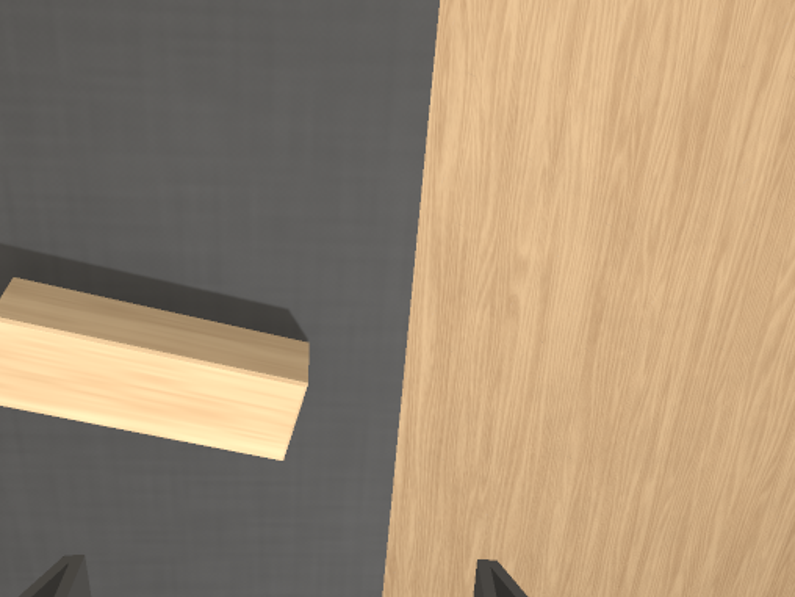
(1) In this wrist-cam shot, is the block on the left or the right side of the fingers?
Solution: Left
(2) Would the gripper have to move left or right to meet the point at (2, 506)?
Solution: Left
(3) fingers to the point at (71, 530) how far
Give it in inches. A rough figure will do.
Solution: 8 inches
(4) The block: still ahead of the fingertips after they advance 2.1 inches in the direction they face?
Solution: Yes
